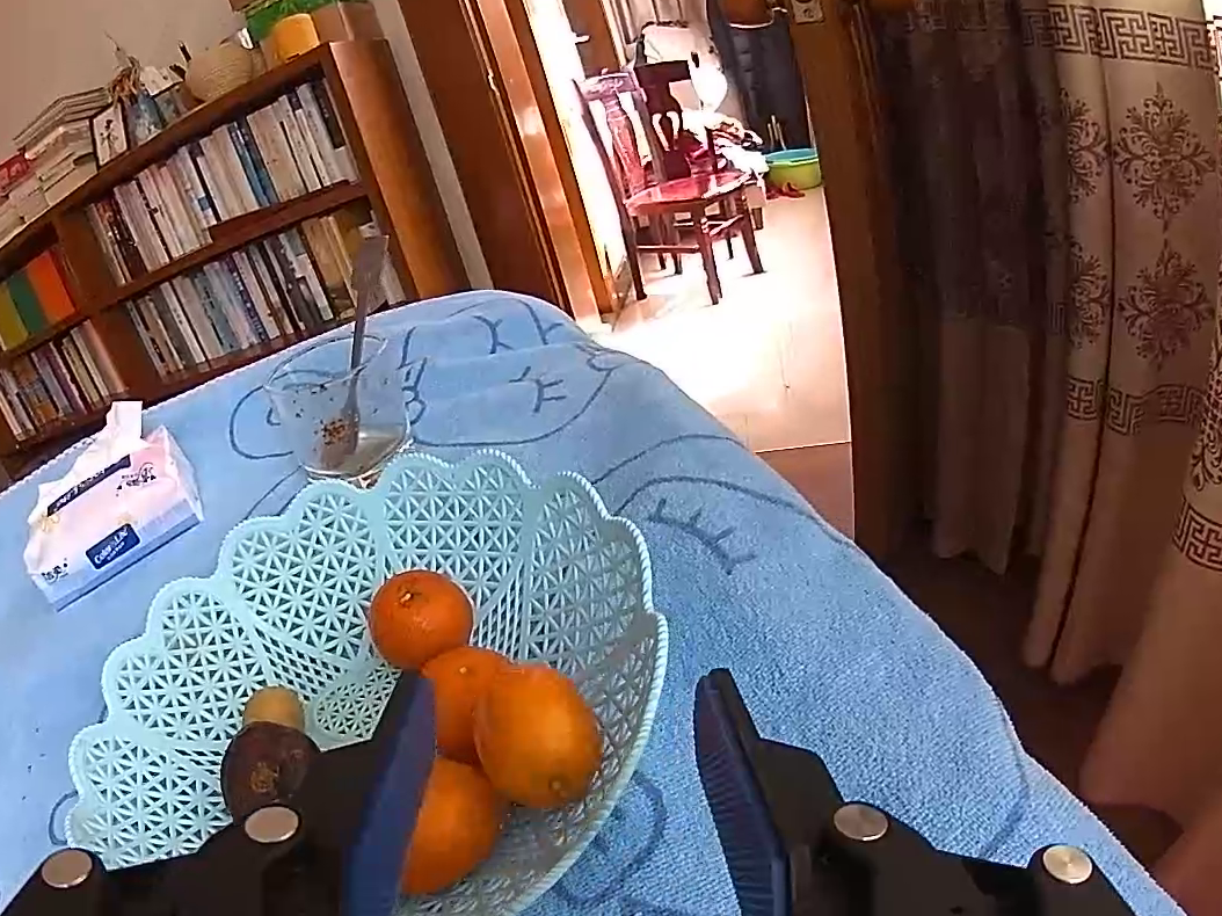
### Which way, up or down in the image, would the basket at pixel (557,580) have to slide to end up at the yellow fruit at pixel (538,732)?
down

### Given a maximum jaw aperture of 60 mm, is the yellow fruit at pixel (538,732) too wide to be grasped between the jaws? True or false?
false

